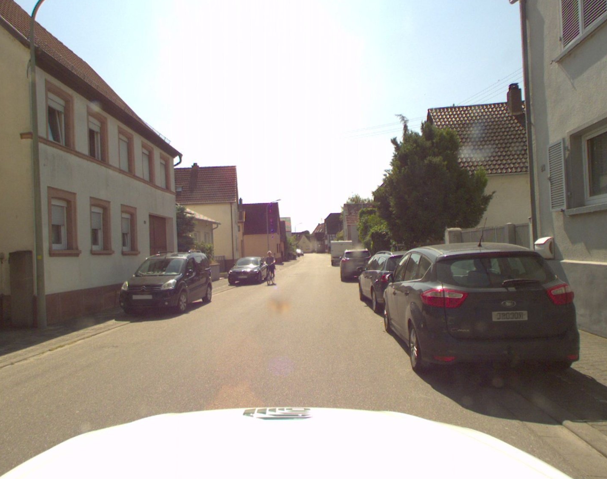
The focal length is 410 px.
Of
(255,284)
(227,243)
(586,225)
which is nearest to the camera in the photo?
(586,225)

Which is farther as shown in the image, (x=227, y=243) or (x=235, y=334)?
(x=227, y=243)

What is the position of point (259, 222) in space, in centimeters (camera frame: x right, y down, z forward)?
(-683, -233, 5964)

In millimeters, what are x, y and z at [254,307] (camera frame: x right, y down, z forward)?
(-1496, 1958, 11799)

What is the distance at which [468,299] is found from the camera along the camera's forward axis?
4.73 m

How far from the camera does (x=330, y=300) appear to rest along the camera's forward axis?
1312cm

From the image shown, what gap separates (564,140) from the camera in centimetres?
739

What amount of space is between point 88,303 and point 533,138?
38.5ft

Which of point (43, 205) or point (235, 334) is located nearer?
point (235, 334)

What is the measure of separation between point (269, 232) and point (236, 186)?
60.0 feet

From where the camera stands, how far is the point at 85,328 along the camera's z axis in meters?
9.31

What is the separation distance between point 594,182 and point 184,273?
9974mm

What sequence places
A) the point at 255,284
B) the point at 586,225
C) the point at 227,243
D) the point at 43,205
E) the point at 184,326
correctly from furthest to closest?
the point at 227,243, the point at 255,284, the point at 43,205, the point at 184,326, the point at 586,225

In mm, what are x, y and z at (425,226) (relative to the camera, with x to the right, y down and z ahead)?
(4930, -490, 17618)

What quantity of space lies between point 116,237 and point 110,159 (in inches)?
99.9

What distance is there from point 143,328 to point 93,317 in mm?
2718

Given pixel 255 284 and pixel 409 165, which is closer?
pixel 409 165

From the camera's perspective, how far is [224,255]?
38.9 metres

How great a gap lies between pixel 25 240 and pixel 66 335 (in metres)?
2.72

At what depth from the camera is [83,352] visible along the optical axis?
6791mm

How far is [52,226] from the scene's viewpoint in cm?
1030

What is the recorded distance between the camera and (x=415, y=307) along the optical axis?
17.3 feet

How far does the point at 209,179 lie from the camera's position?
41389 mm
